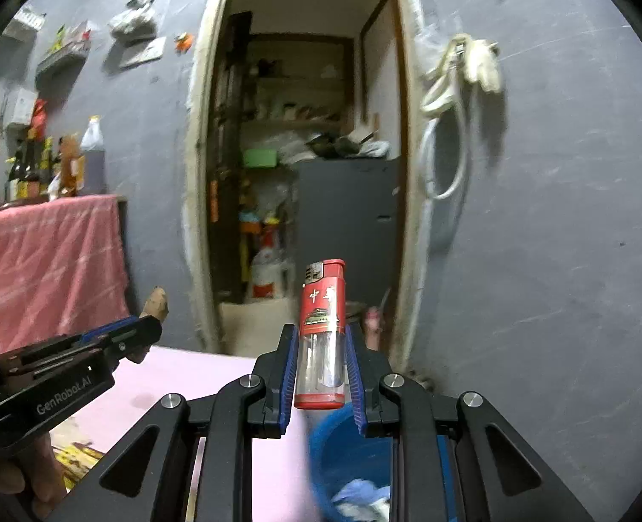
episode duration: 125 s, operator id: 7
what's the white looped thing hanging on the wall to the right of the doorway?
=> a hose or cord
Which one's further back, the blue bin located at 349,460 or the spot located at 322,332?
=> the blue bin
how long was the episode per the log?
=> 125 s
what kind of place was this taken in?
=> a room with grey walls, by an open doorway
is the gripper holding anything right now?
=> Yes, it's holding a small clear container with a red label and red cap between its jaws.
